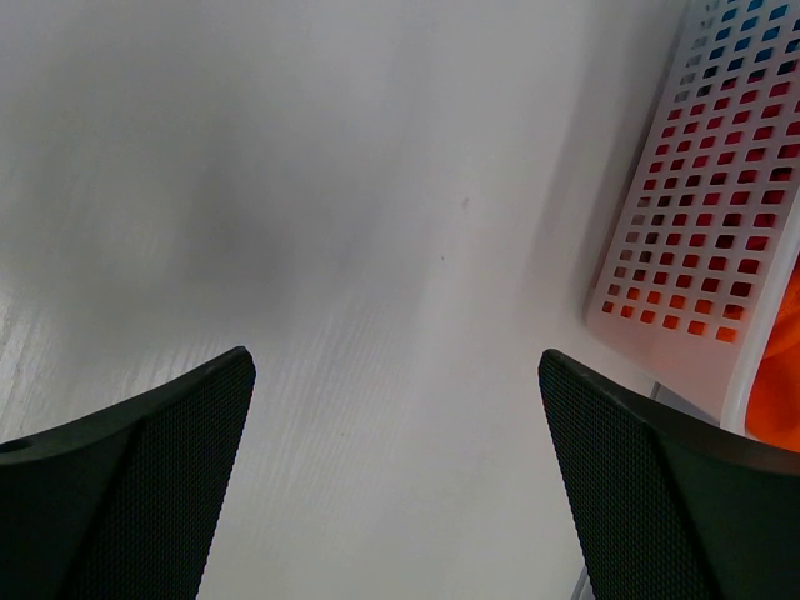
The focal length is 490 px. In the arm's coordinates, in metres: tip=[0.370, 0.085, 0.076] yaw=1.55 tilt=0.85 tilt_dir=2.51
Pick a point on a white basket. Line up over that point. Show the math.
White basket: at (688, 296)
Going straight down, the gripper lands at: (313, 316)
Error right in the picture ≈ 0.162 m
Error up in the picture ≈ 0.001 m
Picture right, in the arm's axes = (cos(yaw), sin(yaw)) = (cos(1.55), sin(1.55)) = (0.021, 1.000)
Picture up, in the arm's axes = (-sin(yaw), cos(yaw)) = (-1.000, 0.021)
Move = error right · picture right + error up · picture up = 0.162 · (0.021, 1.000) + 0.001 · (-1.000, 0.021) = (0.002, 0.162) m
New position = tip + move = (0.370, 0.085) + (0.002, 0.162) = (0.372, 0.247) m
Length of the move = √(0.002² + 0.162²) = 0.162 m
Lined up to begin with (within 0.02 m)? 0.162 ≥ 0.02, so no
